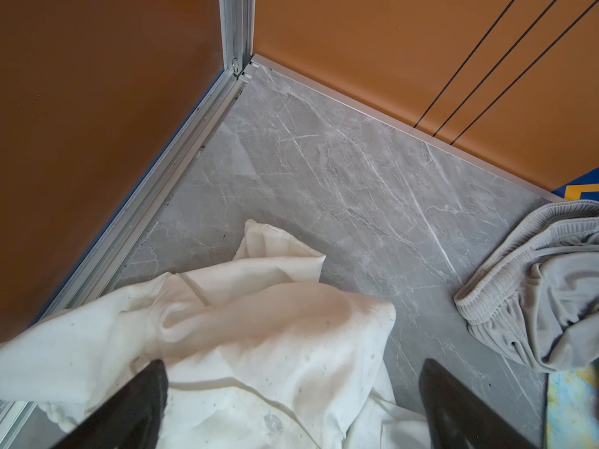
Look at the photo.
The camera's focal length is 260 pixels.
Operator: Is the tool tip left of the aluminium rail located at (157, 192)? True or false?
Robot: False
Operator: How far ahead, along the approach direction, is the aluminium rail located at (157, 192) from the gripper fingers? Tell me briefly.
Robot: About 259 millimeters, forward only.
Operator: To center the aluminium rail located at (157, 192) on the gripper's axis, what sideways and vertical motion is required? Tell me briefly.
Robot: Go 174 millimeters left and 24 millimeters down.
